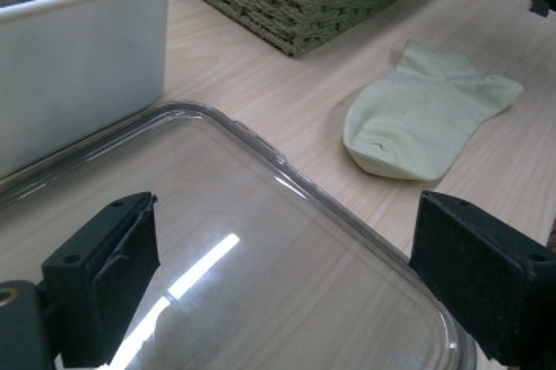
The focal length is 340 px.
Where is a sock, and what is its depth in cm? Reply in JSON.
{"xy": [418, 114], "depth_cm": 24.5}
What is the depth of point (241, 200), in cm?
17.6
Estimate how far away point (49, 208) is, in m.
0.155
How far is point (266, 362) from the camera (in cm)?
13.3
